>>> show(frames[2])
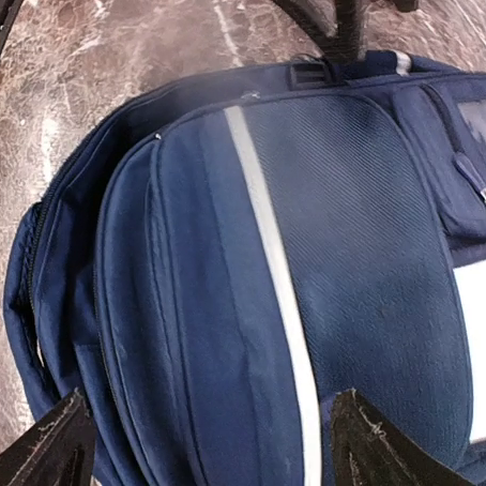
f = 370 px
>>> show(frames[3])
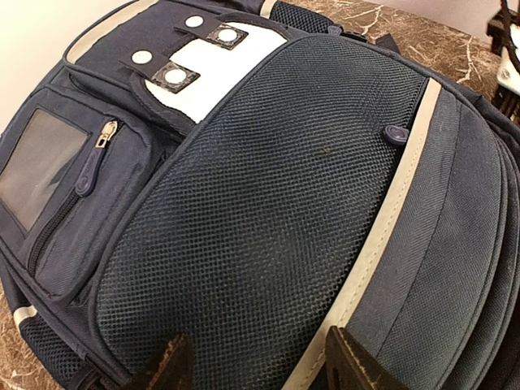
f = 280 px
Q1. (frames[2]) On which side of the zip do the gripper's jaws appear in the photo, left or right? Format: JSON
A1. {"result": "left"}

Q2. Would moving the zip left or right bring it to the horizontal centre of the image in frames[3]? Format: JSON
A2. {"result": "right"}

